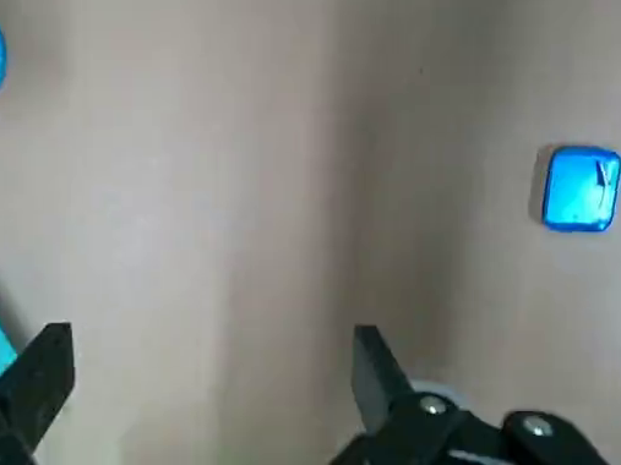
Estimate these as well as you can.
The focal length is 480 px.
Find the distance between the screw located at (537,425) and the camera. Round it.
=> about 9 centimetres
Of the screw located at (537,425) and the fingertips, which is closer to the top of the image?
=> the fingertips
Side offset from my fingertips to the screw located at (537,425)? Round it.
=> 7 centimetres to the right
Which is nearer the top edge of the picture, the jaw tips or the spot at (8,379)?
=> the jaw tips
